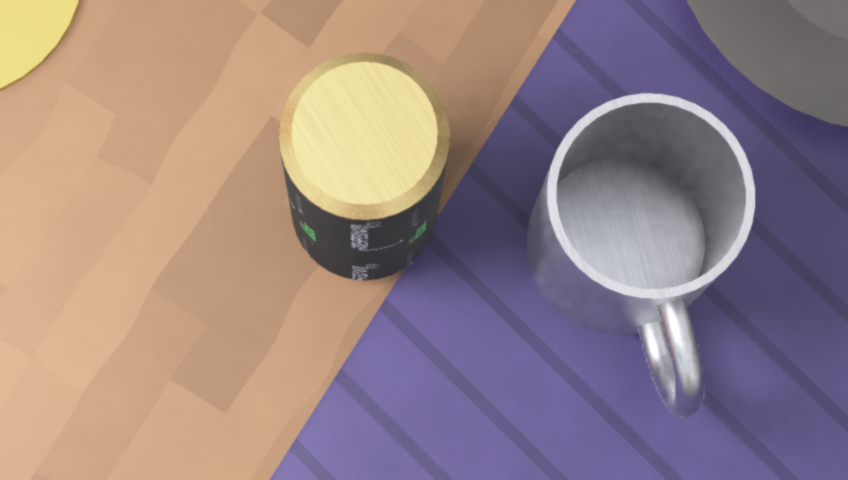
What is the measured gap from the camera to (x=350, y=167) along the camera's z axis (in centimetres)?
70.1

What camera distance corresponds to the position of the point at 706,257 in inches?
32.41

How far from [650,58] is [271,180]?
0.148 metres

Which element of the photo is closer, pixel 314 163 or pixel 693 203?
pixel 314 163

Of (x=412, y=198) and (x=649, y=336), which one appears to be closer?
(x=412, y=198)

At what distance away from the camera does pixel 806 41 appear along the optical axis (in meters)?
0.841

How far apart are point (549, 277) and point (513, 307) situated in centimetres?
3.8

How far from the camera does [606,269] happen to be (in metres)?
0.830

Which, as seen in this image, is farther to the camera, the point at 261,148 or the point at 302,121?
the point at 261,148

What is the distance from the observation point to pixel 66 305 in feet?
2.710

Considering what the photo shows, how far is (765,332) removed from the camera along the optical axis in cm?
83.2

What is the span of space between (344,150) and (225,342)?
0.148m

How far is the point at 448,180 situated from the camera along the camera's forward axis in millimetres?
838

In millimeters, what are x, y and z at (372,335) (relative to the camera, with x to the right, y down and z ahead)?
(-19, 35, 828)

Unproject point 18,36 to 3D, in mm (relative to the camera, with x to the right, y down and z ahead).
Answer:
(-149, -75, 838)

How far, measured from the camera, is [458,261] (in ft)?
2.734

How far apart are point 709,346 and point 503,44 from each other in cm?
13.5
